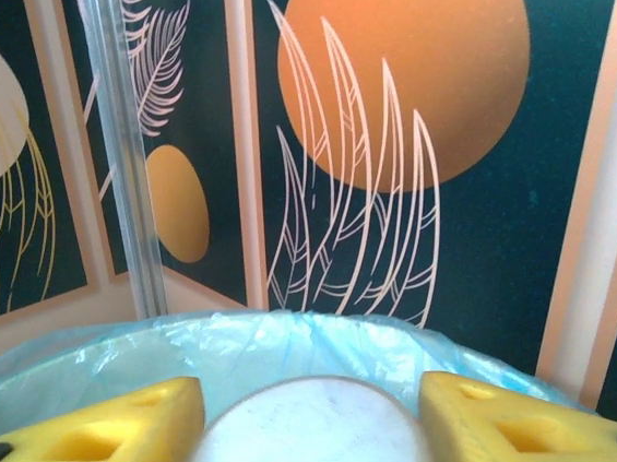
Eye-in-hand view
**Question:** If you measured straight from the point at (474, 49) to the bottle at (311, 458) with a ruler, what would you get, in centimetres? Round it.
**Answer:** About 31 cm, straight-line.

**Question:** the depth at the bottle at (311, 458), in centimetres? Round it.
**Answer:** Depth: 6 cm.

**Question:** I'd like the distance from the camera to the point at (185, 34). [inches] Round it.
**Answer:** Approximately 20 in.

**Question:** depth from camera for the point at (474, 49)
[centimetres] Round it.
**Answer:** The depth is 31 cm.

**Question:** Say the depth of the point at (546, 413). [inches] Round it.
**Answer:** Somewhere near 3 in.

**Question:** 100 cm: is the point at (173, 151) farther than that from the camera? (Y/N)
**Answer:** N

